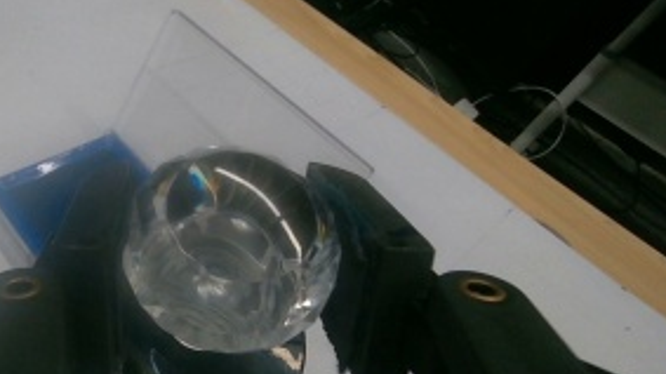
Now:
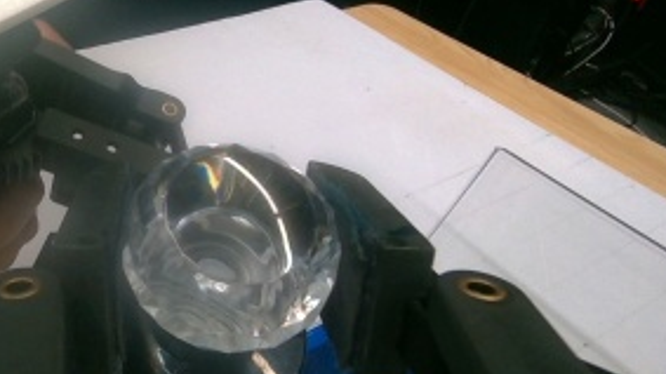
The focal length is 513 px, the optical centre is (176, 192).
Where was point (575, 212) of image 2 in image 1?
[221, 60]
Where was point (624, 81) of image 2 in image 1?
[412, 16]
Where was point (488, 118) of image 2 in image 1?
[237, 17]
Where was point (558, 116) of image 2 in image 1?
[300, 20]
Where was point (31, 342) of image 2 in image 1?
on the gripper
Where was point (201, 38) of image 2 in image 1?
out of view
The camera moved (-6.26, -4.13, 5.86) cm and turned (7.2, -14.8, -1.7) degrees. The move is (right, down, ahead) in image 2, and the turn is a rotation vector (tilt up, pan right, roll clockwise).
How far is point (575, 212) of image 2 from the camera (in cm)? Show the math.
Match in image 1: (221, 60)
Lens distortion: small
Without the rotation = (221, 60) rotated by (-7.2, 14.8, 1.7) degrees = (361, 125)
Shift in x = 361 − 575 = -214 px
Pixels from centre = 361 − 176 = 185 px
Depth = (focal length × move right − pixels from centre × move ahead) ÷ shift = (513 × (-6.26) − 185 × 5.86) ÷ (-214) = (-3211.38 − 1084.1) ÷ (-214) = -4295.48 ÷ (-214) = 20.1 cm
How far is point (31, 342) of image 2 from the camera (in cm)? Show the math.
Match in image 1: it moves with the camera, so can't triangulate
Depth by eye ≈ 6.1 cm
